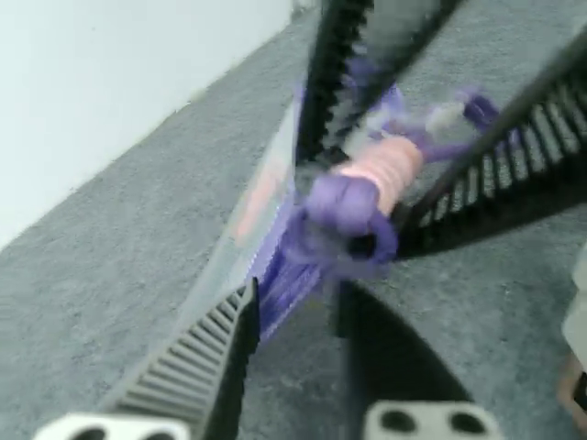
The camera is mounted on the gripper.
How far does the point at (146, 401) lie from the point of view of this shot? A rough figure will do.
Somewhere near 80mm.

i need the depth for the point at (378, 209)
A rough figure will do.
I'd estimate 86mm.

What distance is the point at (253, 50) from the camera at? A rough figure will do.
Maybe 643mm.

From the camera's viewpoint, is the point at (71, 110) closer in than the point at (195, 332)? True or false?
False

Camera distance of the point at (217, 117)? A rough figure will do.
529mm.

